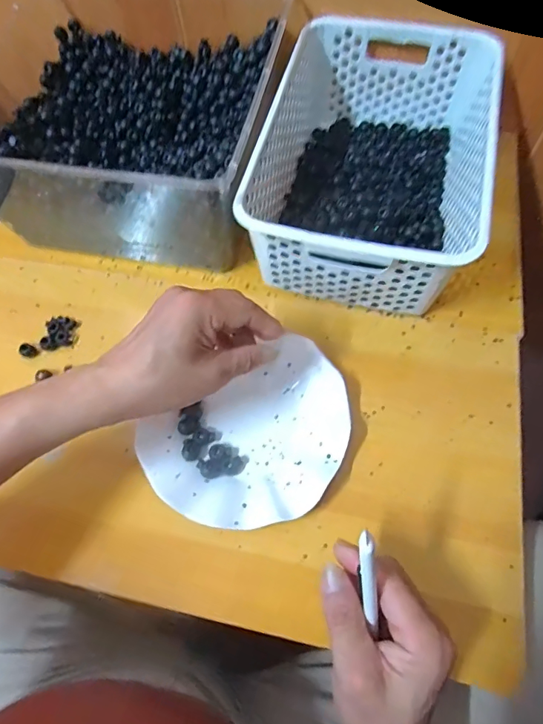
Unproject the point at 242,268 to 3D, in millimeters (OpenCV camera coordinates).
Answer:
(-32, -104, 491)

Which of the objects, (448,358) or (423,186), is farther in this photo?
(423,186)

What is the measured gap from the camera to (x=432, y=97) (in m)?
0.522

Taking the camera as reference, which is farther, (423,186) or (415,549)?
(423,186)

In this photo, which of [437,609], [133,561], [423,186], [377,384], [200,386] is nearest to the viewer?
[200,386]

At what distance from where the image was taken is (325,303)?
1.540 feet

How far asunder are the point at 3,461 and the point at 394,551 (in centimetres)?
29.7

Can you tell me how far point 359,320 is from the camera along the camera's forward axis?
1.482ft

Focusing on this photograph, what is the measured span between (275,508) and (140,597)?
141 millimetres

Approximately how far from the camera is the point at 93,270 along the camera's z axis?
50.1 cm

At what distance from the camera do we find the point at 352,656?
0.863 feet

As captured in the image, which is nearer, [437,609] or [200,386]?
[200,386]

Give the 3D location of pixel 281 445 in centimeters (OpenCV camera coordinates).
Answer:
(0.9, 7.5, 39.8)

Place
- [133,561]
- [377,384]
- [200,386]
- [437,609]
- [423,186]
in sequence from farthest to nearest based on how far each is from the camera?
[423,186], [377,384], [133,561], [437,609], [200,386]

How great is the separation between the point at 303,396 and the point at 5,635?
0.338 m

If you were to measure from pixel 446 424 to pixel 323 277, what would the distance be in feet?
0.578

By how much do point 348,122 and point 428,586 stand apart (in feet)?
1.746

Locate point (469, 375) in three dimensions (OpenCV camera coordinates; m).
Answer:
(0.188, 0.013, 0.422)

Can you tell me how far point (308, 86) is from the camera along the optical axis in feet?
1.734

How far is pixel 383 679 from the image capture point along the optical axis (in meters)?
0.261

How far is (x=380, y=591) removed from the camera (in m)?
0.276

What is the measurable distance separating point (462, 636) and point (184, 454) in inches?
10.22

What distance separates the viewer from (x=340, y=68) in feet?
1.709
